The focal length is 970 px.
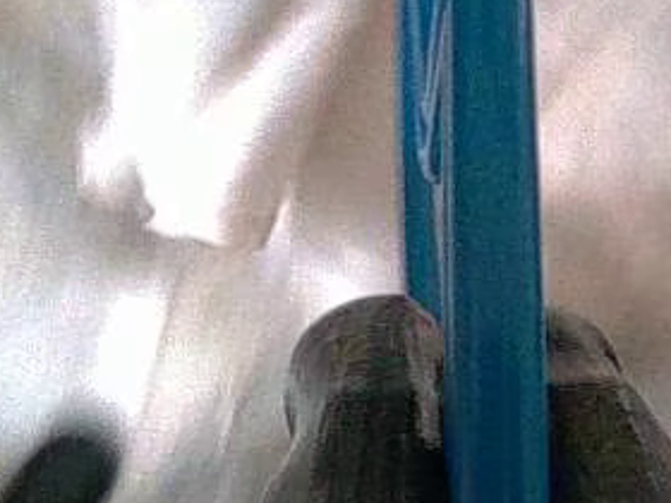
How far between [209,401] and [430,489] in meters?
0.650

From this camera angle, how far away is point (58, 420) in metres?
0.706

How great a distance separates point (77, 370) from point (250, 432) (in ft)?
0.447

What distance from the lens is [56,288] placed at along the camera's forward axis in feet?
2.446

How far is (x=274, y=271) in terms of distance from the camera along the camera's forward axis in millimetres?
728

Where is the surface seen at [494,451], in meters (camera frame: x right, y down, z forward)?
(0.011, 0.013, 0.062)

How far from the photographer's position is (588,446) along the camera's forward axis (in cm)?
6.5

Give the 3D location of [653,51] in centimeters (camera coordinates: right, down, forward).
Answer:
(25.3, -15.8, 76.1)

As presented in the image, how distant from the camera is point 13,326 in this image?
73.9cm

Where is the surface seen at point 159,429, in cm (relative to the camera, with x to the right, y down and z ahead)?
(-12.2, 12.8, 69.7)

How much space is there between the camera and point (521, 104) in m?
0.069

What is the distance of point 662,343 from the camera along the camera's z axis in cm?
67.5

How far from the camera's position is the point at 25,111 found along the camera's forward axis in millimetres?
805

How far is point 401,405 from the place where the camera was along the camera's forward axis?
0.070m

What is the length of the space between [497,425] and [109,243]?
0.714 m
